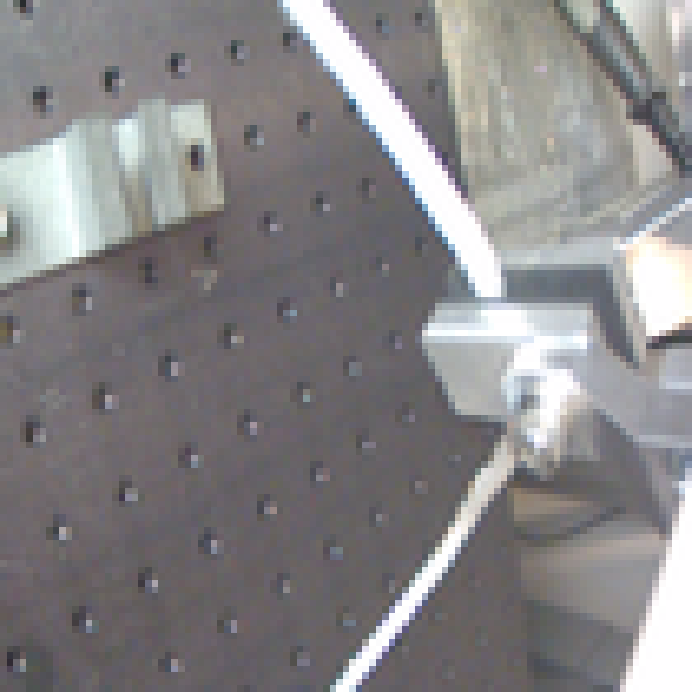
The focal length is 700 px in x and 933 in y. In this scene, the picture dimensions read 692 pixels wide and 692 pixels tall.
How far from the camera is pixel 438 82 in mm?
308

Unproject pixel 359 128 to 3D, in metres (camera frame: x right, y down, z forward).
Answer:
(0.006, -0.066, 0.279)

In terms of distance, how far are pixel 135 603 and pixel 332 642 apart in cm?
8.6

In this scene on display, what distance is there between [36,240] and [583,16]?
446mm

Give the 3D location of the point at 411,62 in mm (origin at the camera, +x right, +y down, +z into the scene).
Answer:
(29, -93, 297)

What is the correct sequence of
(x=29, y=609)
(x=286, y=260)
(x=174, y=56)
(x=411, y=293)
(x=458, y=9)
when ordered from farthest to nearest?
(x=458, y=9)
(x=411, y=293)
(x=286, y=260)
(x=174, y=56)
(x=29, y=609)

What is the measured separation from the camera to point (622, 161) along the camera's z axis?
64.2cm

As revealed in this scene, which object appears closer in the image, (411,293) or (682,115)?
(411,293)

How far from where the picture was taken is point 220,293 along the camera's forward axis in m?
0.242

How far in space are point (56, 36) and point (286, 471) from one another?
0.465 ft

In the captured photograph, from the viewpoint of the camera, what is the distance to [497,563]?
334 millimetres

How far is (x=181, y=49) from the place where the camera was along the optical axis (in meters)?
0.231

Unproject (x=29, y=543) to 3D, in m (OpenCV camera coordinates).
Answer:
(-0.099, 0.047, 0.202)

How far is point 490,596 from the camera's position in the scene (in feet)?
1.086

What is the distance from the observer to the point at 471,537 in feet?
1.055

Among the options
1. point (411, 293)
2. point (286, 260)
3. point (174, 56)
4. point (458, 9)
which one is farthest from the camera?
point (458, 9)

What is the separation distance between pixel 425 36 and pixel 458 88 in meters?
0.219

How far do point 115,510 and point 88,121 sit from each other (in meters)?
0.095

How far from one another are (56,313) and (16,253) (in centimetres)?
1.9

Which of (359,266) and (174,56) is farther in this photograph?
(359,266)

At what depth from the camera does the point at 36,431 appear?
7.96 inches

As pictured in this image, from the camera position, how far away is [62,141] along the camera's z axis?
0.204m

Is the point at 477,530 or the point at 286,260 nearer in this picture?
the point at 286,260
